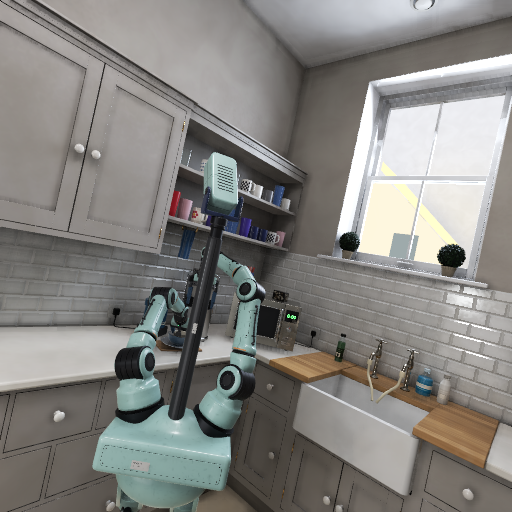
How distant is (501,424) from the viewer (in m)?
1.719

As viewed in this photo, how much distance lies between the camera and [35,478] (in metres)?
1.228

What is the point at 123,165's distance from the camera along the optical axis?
1.570 m

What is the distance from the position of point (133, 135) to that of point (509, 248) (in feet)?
6.814

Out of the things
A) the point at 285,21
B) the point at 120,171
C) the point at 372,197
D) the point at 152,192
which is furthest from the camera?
the point at 372,197

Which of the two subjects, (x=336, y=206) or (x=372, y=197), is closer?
(x=336, y=206)

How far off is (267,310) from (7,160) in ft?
5.231

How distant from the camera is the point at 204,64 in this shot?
7.137ft

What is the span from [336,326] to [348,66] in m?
2.067

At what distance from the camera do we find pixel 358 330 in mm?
2310

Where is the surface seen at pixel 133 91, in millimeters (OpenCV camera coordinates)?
(-570, -765, 1541)

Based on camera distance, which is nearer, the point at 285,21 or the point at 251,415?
the point at 251,415

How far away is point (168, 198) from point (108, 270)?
563 millimetres

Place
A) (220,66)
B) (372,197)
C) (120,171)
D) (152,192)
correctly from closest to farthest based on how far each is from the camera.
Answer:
(120,171), (152,192), (220,66), (372,197)

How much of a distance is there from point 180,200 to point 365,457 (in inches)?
65.08

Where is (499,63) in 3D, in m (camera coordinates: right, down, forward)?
(1.513, -1.196, 2.060)

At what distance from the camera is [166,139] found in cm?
171.4

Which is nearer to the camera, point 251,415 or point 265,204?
point 251,415

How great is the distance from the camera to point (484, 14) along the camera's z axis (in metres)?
2.021

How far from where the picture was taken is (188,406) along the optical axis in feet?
5.756

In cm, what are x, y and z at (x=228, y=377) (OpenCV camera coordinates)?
(-9.1, 40.3, 110.0)

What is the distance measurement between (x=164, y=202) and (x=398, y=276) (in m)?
1.546

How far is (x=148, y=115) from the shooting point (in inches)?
63.88
